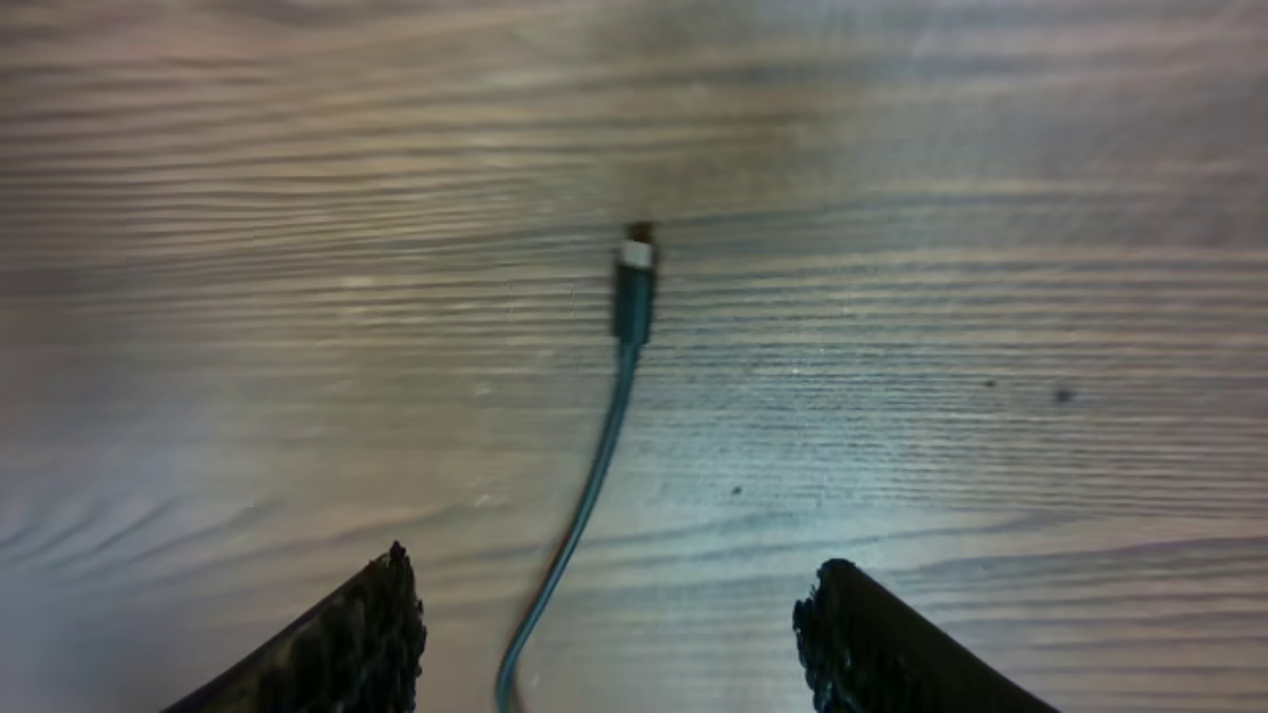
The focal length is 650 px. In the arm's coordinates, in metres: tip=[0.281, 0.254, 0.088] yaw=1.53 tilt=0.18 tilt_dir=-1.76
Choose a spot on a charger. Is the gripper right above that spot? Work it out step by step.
Charger: pixel (633, 304)
Going straight down, the gripper lands at: (689, 348)
Error right in the picture ≈ -0.015 m
Error up in the picture ≈ 0.013 m
Picture right, in the arm's axes = (cos(yaw), sin(yaw)) = (cos(1.53), sin(1.53)) = (0.041, 0.999)
Picture up, in the arm's axes = (-sin(yaw), cos(yaw)) = (-0.999, 0.041)
Move = error right × picture right + error up × picture up = -0.015 × (0.041, 0.999) + 0.013 × (-0.999, 0.041) = (-0.014, -0.014) m
New position = tip + move = (0.281, 0.254) + (-0.014, -0.014) = (0.267, 0.240) m
Length of the move = √((-0.014)² + (-0.014)²) = 0.01980 m
Lined up (within 0.02 m)? 0.01980 < 0.02, so yes
